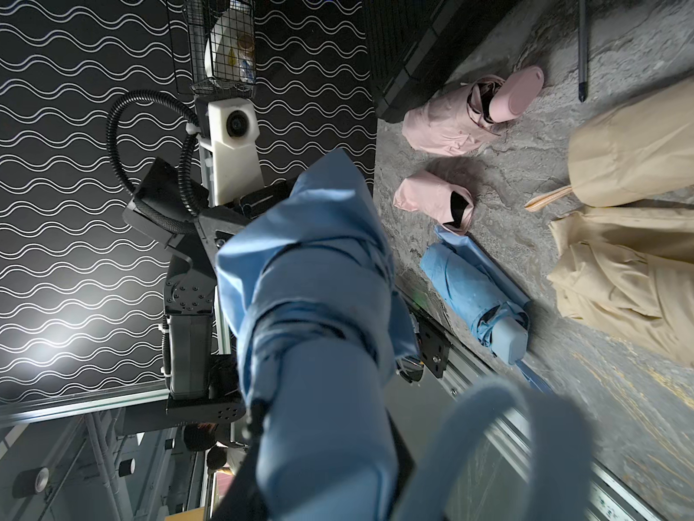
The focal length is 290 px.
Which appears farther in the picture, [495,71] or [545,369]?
[495,71]

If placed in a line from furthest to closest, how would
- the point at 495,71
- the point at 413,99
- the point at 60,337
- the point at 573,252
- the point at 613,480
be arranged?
the point at 60,337, the point at 413,99, the point at 495,71, the point at 613,480, the point at 573,252

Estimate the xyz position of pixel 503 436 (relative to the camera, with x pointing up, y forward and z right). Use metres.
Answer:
(-0.206, 0.383, 0.195)

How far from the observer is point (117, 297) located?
0.650 metres

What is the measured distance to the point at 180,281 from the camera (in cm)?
32.9

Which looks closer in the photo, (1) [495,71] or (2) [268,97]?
(1) [495,71]

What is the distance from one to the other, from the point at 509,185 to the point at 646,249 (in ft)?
0.492

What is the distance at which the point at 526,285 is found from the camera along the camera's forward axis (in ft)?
1.159

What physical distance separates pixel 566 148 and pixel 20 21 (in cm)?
87.4

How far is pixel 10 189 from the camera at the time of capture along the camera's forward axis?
531mm

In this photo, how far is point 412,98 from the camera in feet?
1.535

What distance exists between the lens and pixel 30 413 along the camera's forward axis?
63.3 cm

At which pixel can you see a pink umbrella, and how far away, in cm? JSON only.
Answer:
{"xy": [457, 117], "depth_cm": 35.2}

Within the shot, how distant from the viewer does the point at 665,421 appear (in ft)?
0.813

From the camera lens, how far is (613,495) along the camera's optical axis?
0.935 feet

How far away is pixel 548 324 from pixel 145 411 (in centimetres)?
94.5

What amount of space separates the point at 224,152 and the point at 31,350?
0.768 m

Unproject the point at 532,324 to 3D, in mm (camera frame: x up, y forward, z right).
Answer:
(-68, 348, 211)
